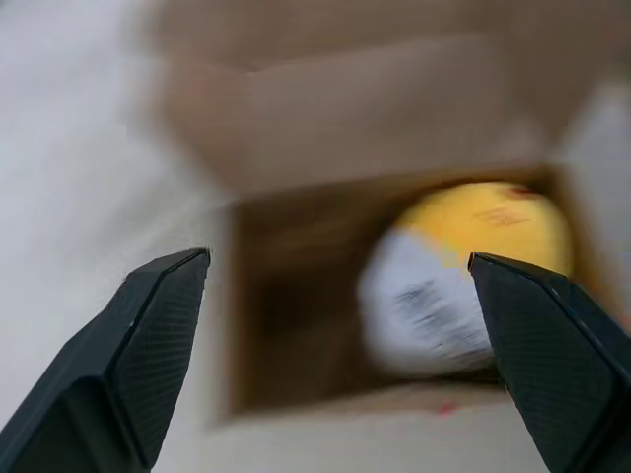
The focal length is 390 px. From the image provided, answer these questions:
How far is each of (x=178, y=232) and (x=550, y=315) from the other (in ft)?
0.659

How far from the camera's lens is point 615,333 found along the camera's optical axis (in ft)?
0.206

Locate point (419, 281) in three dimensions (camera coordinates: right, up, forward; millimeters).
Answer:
(38, -16, 143)

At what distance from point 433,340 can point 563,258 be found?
2.33 inches

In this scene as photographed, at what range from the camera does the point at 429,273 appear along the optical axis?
14.3 centimetres

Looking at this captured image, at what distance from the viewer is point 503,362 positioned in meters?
0.087

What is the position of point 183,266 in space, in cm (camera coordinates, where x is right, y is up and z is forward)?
(-2.8, -0.6, 8.3)

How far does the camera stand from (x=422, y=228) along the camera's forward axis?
15.1 cm

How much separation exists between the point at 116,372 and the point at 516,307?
0.075 meters

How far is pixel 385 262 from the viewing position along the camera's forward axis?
156 millimetres

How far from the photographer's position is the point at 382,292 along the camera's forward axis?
5.99 inches

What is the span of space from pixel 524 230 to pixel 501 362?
0.071m

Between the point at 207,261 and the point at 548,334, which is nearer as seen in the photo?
the point at 548,334

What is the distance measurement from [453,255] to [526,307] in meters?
0.066

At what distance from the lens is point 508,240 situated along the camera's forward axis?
0.141 metres

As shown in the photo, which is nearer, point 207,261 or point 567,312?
point 567,312

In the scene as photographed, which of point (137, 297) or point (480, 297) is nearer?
point (137, 297)

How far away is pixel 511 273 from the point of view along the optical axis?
0.083 meters

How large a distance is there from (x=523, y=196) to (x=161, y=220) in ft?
0.636

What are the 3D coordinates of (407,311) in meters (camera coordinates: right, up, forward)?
(0.034, -0.027, 0.143)

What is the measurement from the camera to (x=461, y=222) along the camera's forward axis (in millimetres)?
146
